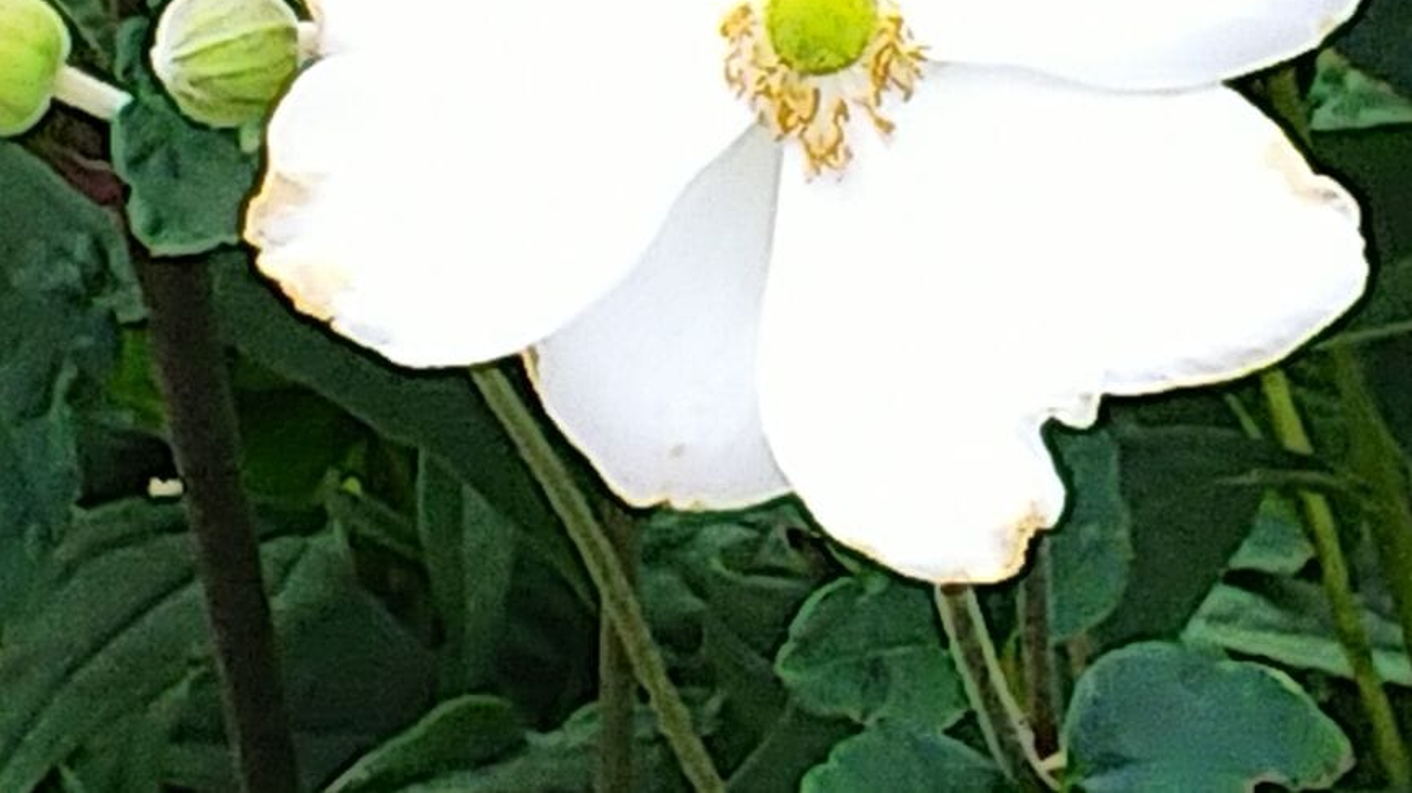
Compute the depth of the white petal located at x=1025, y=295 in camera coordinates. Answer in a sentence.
The white petal located at x=1025, y=295 sits 28.6 centimetres from the camera.
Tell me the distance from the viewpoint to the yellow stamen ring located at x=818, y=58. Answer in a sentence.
The yellow stamen ring located at x=818, y=58 sits 28.5 centimetres from the camera.
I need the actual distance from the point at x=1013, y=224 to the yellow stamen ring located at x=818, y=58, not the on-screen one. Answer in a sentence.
The segment joining the point at x=1013, y=224 and the yellow stamen ring located at x=818, y=58 has a length of 1.7 centimetres.
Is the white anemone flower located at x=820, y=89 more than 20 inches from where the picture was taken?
no
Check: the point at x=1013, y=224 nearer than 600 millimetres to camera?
yes
